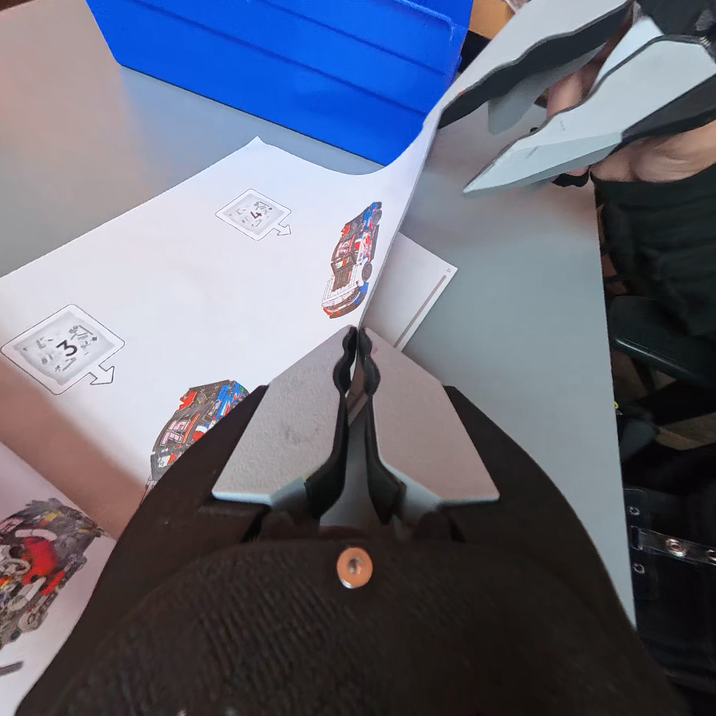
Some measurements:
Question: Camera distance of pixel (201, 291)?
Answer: The distance between the lens and pixel (201, 291) is 178 mm.

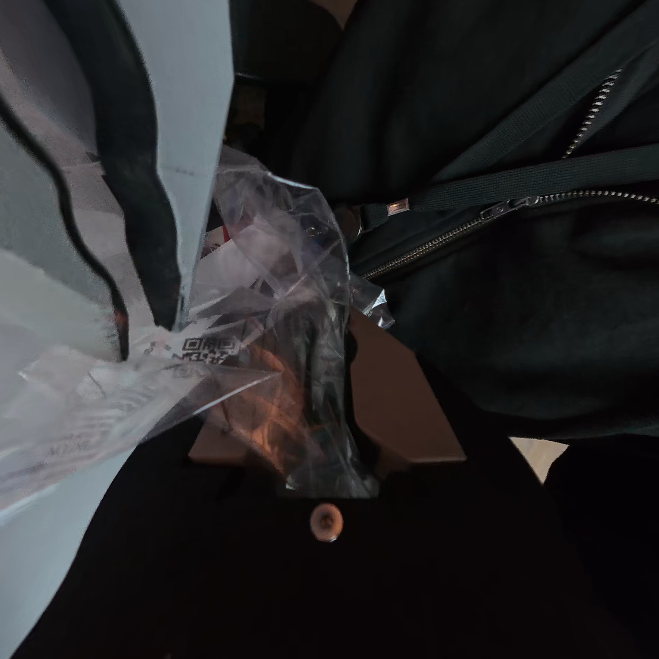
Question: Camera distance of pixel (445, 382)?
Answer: The distance between the lens and pixel (445, 382) is 85 mm.

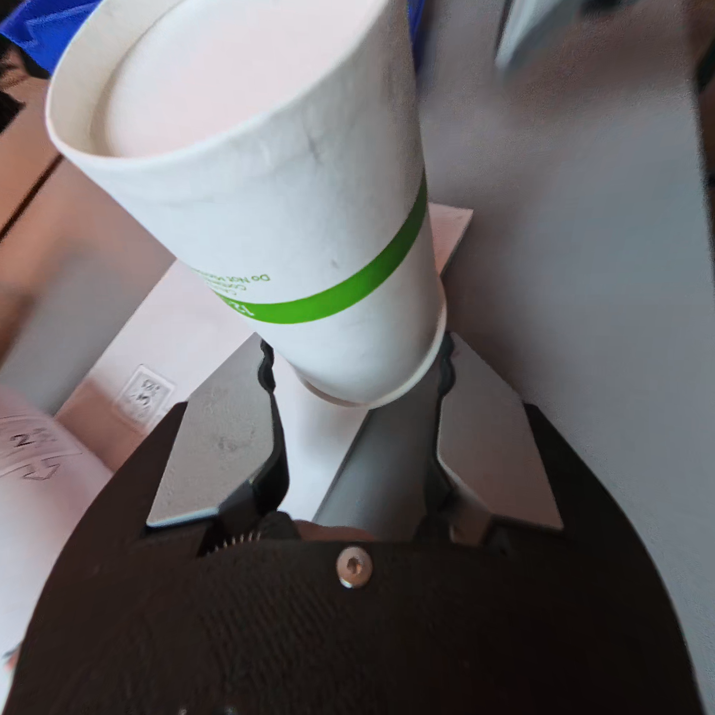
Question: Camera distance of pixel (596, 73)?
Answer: The distance between the lens and pixel (596, 73) is 214 mm.

